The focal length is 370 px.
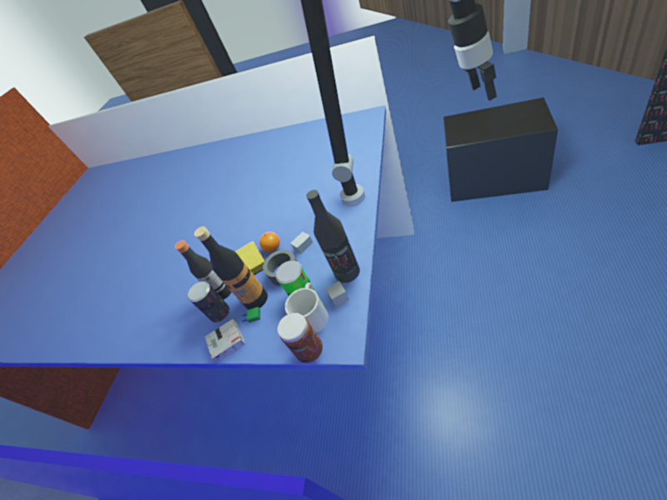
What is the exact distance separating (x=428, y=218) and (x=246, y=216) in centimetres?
124.8

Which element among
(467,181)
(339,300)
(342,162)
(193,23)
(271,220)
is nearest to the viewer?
(339,300)

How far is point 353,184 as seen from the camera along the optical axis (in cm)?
119.5

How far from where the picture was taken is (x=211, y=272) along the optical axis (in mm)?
1063

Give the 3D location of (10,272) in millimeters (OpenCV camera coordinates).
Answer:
(-1417, 97, 1630)

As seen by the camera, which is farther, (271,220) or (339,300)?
(271,220)

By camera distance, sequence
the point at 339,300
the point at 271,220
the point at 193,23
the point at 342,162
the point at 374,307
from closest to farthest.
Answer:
1. the point at 339,300
2. the point at 342,162
3. the point at 271,220
4. the point at 374,307
5. the point at 193,23

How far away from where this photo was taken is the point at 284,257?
114.2 cm

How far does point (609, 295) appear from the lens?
5.368 feet

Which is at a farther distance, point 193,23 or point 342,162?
point 193,23

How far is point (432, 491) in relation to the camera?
4.499ft

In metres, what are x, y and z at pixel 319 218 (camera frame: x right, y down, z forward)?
(-0.033, -0.074, 0.884)

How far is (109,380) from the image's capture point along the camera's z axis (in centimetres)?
213.3

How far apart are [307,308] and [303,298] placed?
44 mm

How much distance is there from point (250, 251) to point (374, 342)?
905 mm

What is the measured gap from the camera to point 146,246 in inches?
56.98

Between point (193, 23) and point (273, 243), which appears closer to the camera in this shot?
point (273, 243)

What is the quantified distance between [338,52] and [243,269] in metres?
0.986

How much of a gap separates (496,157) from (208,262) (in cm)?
163.0

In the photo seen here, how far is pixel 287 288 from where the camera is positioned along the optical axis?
982 mm

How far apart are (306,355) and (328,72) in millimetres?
693

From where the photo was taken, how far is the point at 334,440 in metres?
1.587

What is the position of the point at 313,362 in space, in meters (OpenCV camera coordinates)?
(-0.048, 0.275, 0.911)
